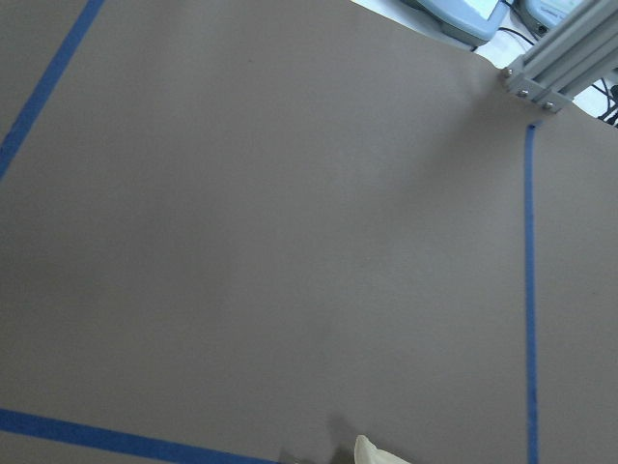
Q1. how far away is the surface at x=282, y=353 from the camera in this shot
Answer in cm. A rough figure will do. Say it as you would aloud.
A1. twenty-nine centimetres

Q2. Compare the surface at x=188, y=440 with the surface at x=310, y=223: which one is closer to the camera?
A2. the surface at x=188, y=440

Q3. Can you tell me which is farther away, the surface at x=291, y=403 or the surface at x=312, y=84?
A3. the surface at x=312, y=84

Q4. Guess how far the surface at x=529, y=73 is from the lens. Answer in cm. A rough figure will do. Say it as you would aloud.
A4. forty-three centimetres

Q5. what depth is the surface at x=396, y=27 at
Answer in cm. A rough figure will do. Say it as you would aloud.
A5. forty-four centimetres

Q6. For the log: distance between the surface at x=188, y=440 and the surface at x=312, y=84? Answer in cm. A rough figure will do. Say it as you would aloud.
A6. twenty-eight centimetres

